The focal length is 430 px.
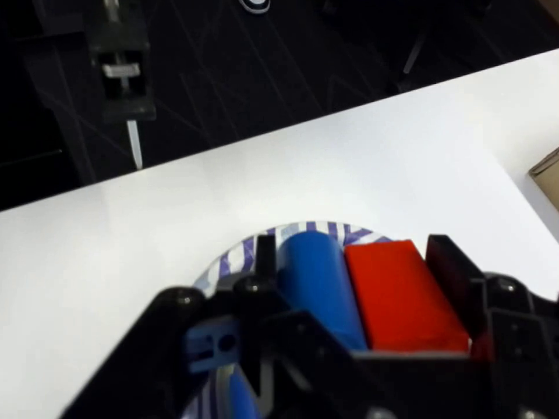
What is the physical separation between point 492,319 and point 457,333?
3.3cm

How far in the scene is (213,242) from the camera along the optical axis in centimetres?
23.8

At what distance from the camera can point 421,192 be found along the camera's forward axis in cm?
28.6

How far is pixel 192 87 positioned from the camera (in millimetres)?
1223

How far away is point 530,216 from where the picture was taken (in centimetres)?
29.6

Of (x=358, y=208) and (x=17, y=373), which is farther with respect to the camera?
(x=358, y=208)

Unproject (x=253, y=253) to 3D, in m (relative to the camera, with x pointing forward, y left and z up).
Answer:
(0.201, 0.012, -0.021)

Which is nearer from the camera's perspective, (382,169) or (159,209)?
(159,209)

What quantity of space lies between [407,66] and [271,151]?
119.7 centimetres

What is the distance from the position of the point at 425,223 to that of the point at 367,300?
15.1 centimetres

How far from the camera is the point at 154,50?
1.256 metres

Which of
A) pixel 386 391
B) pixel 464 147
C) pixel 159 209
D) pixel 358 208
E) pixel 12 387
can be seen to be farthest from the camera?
pixel 464 147

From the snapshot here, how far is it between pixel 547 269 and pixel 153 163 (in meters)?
0.962

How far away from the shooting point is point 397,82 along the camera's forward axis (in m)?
1.362

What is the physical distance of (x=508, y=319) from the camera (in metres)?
0.100

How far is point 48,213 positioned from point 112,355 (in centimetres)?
16.1

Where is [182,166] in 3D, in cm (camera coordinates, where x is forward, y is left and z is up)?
(25.6, 5.8, 2.6)

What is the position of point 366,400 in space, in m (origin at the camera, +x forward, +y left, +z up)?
(0.073, -0.015, -0.033)

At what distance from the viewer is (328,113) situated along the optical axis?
1.289m

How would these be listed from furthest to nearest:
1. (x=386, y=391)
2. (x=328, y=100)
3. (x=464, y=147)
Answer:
(x=328, y=100) → (x=464, y=147) → (x=386, y=391)

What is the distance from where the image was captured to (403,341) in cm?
12.6

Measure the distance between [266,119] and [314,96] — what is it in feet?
0.610

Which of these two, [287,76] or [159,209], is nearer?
[159,209]
